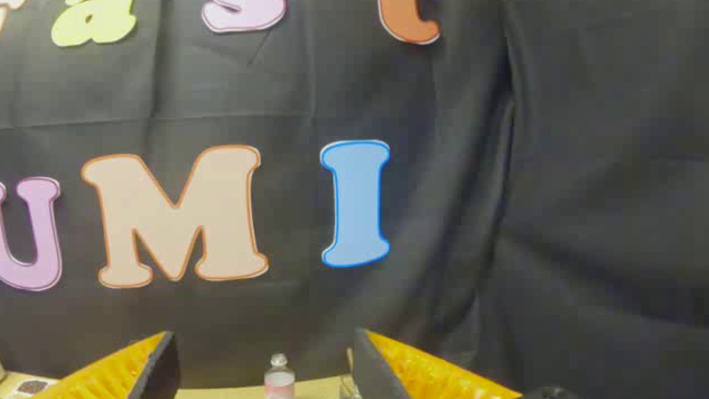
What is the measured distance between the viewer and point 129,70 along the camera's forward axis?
569 mm

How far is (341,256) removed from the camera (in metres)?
0.752

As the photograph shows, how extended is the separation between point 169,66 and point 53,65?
275 millimetres

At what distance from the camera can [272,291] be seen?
0.720 metres

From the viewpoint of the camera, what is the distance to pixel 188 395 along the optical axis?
0.677m

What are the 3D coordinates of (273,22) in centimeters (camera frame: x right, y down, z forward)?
(-15.0, -42.3, 65.9)

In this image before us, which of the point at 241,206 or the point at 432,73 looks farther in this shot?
the point at 432,73

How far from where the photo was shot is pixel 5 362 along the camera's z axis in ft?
1.669

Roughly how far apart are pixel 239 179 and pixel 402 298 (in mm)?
478

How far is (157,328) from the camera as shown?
2.138 ft

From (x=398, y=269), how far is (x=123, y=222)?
600mm

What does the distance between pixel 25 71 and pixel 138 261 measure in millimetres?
549

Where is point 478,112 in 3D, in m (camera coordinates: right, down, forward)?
(0.303, -0.223, 0.794)

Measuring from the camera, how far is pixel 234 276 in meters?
0.689

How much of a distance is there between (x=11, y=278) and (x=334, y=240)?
76.8cm

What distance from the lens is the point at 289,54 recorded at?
67.0 cm

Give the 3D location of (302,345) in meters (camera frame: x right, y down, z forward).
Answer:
(-0.102, 0.384, 0.762)

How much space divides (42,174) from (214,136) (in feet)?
1.283

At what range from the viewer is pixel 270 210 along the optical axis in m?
0.695

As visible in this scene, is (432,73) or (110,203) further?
(432,73)
